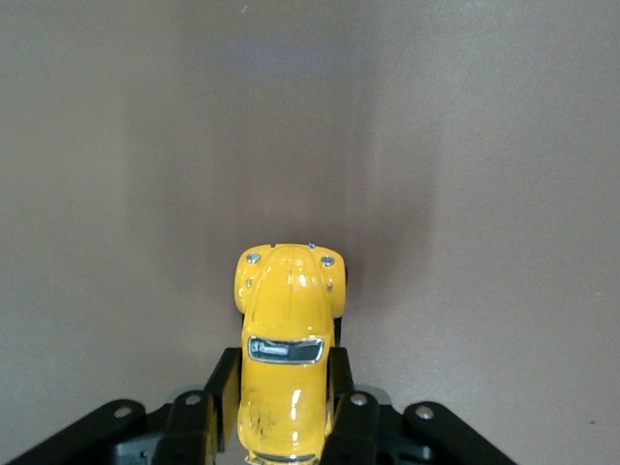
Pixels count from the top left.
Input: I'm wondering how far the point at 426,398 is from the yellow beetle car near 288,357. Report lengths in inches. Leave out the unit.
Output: 2.9
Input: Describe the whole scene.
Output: A black two-fingered gripper reaches in from the bottom edge and grips a small yellow toy car. Beyond it is a plain grey-brown surface with soft shadows and nothing else of note on it.
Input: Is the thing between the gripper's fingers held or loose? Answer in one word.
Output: Held
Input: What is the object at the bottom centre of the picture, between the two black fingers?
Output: It is a yellow toy car with a rounded body.
